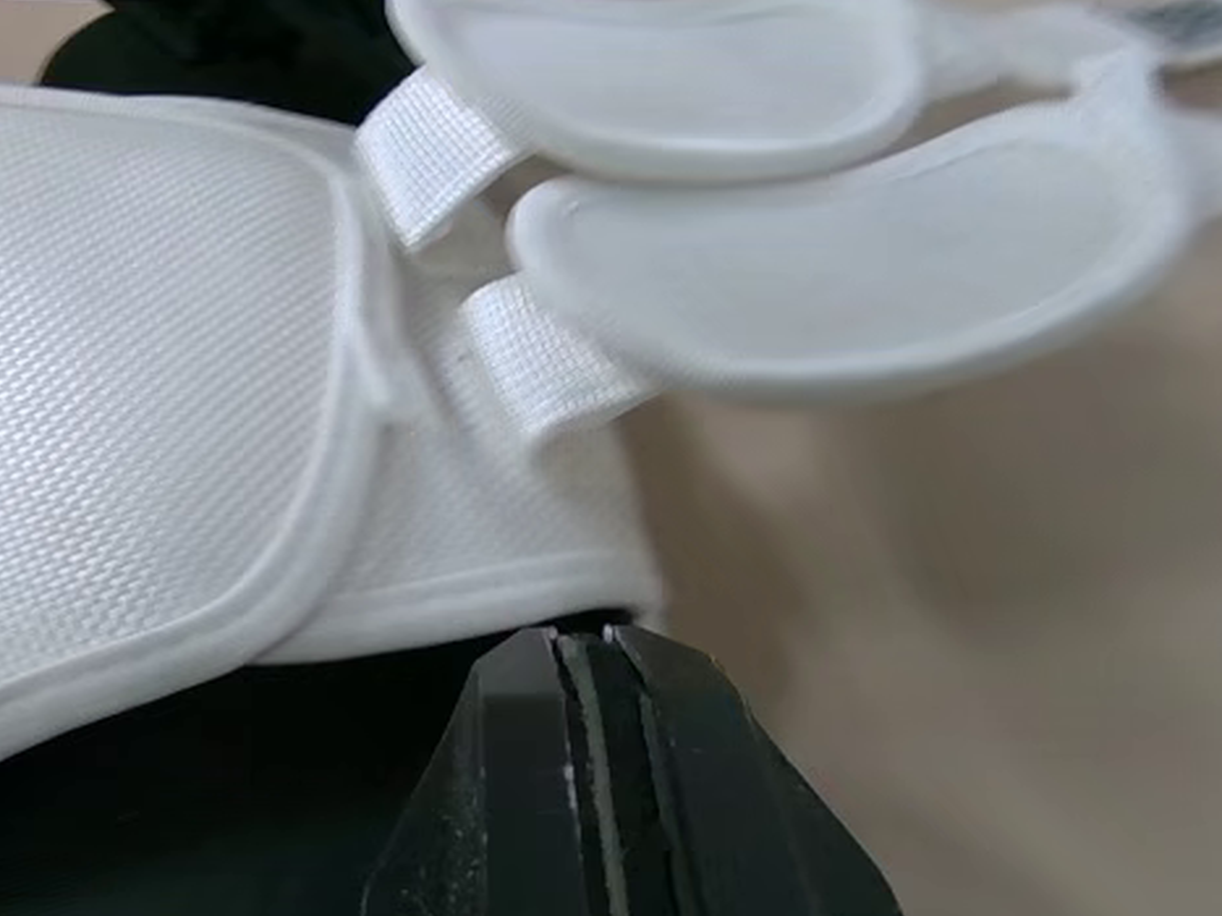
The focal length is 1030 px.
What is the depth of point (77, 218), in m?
0.119
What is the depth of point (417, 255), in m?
0.123
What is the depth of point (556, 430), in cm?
11.1
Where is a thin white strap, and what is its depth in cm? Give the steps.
Pixel: (433, 153)
Edge pixels: (379, 200), (475, 107)
Apparent span = √((475 − 379)² + (200 − 107)²) = 134 px
Actual span ≈ 1.6 cm
Depth = focal length × actual span / apparent span = 1030 × 1.6 / 134 = 12.3 cm
